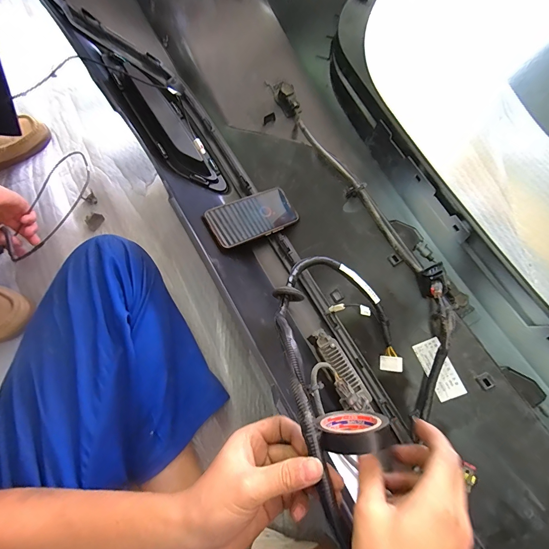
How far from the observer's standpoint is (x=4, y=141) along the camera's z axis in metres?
0.605

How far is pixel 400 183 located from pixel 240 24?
0.457m

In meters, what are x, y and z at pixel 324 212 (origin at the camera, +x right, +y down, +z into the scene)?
(0.092, -0.113, 0.584)

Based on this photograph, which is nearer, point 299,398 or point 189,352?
point 299,398

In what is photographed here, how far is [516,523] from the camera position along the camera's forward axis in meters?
0.433

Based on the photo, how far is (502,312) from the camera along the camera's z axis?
520mm

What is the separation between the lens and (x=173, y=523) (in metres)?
0.253

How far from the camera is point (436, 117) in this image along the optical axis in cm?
63.0

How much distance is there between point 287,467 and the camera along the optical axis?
0.836 ft

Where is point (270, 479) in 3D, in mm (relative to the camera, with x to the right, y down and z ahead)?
(-3, 161, 251)

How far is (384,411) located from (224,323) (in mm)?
285

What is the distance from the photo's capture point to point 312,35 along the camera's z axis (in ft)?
2.129

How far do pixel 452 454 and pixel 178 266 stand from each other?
0.477 m

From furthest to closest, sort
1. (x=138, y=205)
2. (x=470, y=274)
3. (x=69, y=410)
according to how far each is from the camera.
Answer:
(x=138, y=205), (x=470, y=274), (x=69, y=410)

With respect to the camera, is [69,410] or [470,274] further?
[470,274]

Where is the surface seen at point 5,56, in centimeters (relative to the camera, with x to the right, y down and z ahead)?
(-70.1, -56.9, 83.1)

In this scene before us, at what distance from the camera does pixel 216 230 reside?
1.679 feet

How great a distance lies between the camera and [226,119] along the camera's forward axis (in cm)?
62.8

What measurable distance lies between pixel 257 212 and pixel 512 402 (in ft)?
1.595

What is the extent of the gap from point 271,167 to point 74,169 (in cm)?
40.5

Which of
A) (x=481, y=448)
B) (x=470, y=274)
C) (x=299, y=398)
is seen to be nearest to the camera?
(x=299, y=398)

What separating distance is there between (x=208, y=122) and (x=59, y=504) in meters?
0.602

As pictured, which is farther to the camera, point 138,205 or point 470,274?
point 138,205
